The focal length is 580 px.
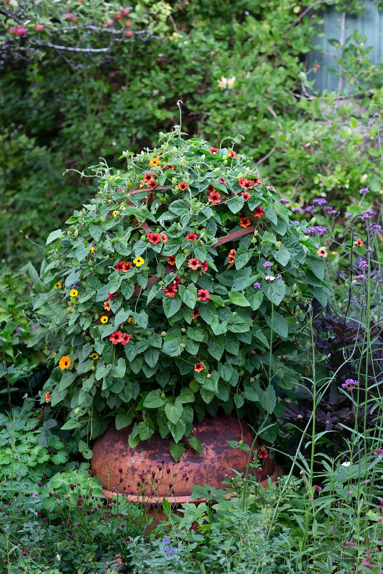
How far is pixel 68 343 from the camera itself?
234 cm

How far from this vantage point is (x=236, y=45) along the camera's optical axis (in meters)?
4.82

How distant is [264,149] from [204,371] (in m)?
2.66

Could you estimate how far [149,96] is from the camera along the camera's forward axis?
4.92m

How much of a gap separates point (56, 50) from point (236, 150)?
182 cm

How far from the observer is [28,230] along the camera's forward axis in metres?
5.44

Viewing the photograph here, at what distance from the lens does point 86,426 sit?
2.35 meters

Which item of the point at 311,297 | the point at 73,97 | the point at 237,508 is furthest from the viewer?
the point at 73,97

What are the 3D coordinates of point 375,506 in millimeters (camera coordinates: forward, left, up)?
(1725, -544, -650)

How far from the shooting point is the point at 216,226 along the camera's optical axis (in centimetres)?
221

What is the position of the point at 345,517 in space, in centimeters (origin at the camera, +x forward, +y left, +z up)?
(189, -50, -75)

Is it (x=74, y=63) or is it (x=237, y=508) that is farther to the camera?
(x=74, y=63)

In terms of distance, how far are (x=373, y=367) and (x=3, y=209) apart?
4.56m

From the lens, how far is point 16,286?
9.64ft

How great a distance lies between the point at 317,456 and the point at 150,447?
67cm

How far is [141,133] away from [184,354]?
3.06 m

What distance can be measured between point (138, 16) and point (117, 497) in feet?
12.4

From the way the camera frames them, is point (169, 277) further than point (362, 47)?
No

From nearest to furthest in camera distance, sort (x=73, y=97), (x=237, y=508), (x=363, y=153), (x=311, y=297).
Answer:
1. (x=237, y=508)
2. (x=311, y=297)
3. (x=363, y=153)
4. (x=73, y=97)

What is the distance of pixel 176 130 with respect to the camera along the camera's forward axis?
2346 millimetres

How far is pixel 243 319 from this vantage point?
212 centimetres

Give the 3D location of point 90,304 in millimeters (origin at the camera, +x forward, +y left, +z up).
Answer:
(2207, 382, -66)

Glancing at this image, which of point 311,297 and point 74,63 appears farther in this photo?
point 74,63
